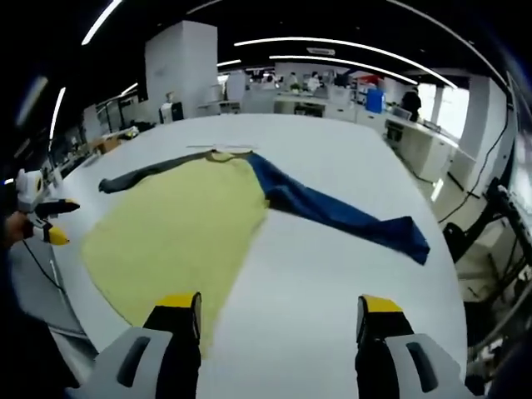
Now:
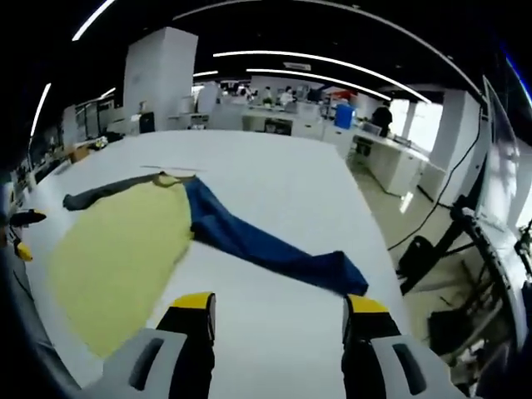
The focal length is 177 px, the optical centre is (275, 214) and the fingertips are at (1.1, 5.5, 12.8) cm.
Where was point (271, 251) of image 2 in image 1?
[348, 216]
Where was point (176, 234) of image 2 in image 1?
[250, 204]
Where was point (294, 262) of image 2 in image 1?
[369, 226]
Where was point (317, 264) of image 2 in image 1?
[387, 228]
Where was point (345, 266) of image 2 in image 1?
[413, 230]
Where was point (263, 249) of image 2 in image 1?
[341, 215]
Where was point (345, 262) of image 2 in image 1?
[413, 226]
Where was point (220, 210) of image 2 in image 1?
[290, 180]
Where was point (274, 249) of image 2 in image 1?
[350, 215]
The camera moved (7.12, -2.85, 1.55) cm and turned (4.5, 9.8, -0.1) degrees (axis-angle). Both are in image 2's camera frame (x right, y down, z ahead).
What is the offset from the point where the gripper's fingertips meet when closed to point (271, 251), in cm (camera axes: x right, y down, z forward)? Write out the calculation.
In image 1: (348, 216)
Lens distortion: too large to triangulate
Estimated depth ~ 24.9 cm
Right of the camera = (x - centre x) * depth / focal length = (271 - 275) * 24.9 / 177 = -0.6 cm
Down from the camera = (y - centre y) * depth / focal length = (251 - 214) * 24.9 / 177 = 5.2 cm
From the fingertips = (right, down, depth) - fingertips = (-0.6, 5.2, 24.9) - (1.1, 5.5, 12.8) = (-1.7, -0.3, 12.1) cm
Between the fingers? no
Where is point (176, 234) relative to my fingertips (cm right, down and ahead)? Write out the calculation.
In image 1: (250, 204)
Lens distortion: too large to triangulate
Estimated depth ~ 25.4 cm
Right of the camera ~ -16.0 cm
Down from the camera ~ 3.2 cm
From the fingertips = (right, down, depth) - fingertips = (-16.0, 3.2, 25.4) - (1.1, 5.5, 12.8) = (-17.1, -2.3, 12.6) cm
Between the fingers? no
